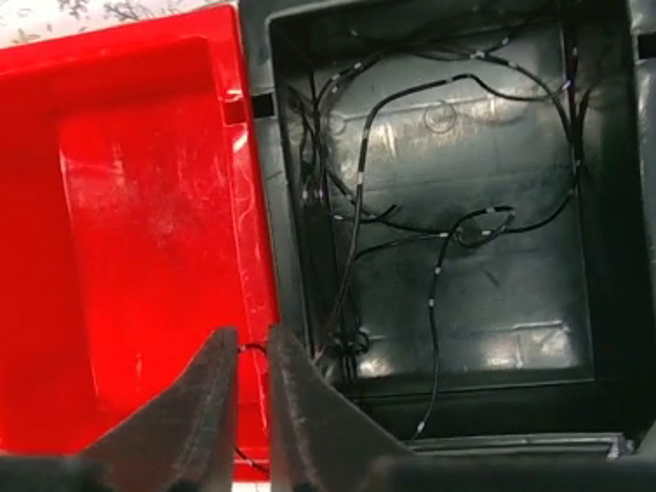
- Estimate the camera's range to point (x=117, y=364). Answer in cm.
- About 31.0 centimetres.
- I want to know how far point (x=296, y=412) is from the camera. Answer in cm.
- About 9.5 centimetres.
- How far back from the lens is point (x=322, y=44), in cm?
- About 24.7 centimetres.
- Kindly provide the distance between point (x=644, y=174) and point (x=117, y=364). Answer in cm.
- About 22.9 centimetres.
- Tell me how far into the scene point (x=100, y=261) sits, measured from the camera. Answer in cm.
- About 30.6 centimetres.
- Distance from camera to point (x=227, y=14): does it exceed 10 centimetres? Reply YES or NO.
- YES.
